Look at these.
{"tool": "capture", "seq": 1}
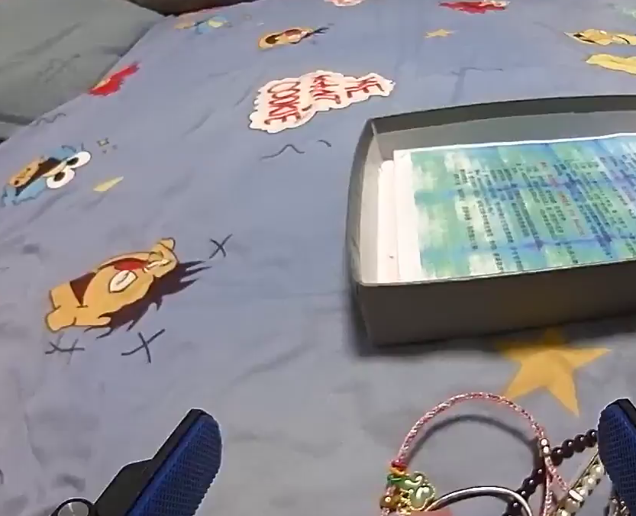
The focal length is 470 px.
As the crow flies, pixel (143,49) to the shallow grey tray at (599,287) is 92.2 cm.
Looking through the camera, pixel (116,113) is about 55.5 cm away.
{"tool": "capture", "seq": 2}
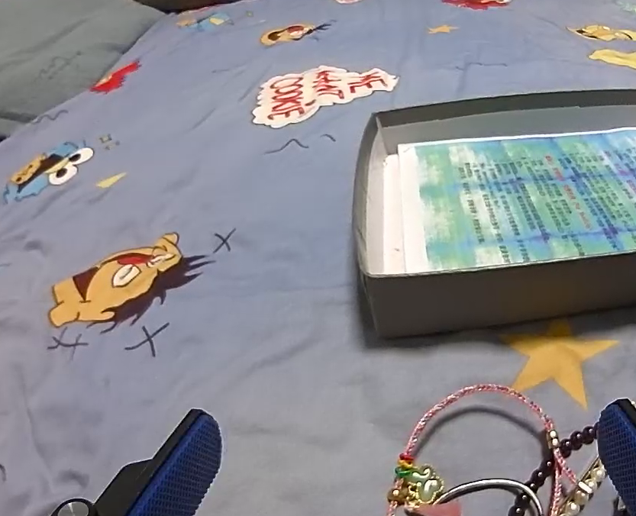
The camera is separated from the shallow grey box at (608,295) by 17.5 cm.
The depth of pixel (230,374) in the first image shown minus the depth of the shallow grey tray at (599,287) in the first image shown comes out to 4.0 cm.
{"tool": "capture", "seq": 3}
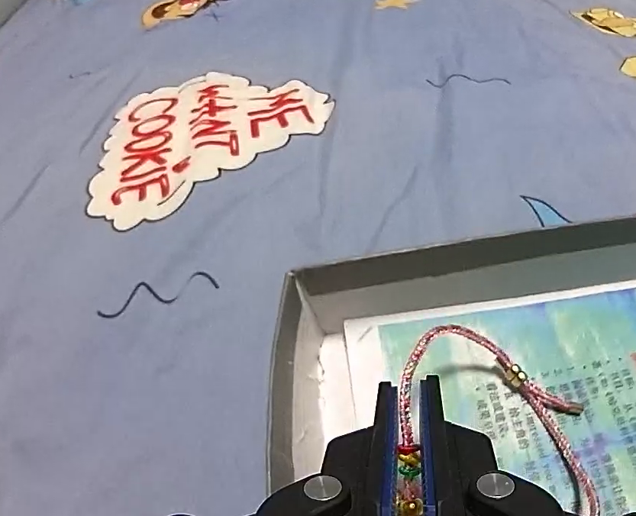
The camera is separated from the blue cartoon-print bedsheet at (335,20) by 38.9 cm.
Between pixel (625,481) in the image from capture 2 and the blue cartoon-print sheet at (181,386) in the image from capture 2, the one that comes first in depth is pixel (625,481) in the image from capture 2.
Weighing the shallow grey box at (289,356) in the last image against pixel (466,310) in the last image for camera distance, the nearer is the shallow grey box at (289,356) in the last image.
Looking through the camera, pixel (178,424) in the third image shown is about 15.3 cm away.
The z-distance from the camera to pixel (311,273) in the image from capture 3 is 15.5 cm.
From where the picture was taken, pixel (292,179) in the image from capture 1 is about 34.6 cm away.
